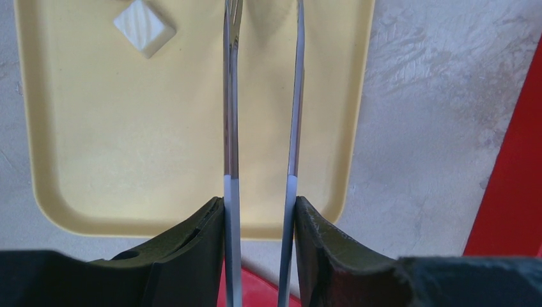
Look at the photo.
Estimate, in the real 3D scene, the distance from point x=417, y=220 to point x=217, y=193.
17.5cm
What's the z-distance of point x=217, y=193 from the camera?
21.2cm
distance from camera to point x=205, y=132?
20.1cm
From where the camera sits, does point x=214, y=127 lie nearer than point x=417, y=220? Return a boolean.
true
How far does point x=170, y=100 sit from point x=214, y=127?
3.6cm
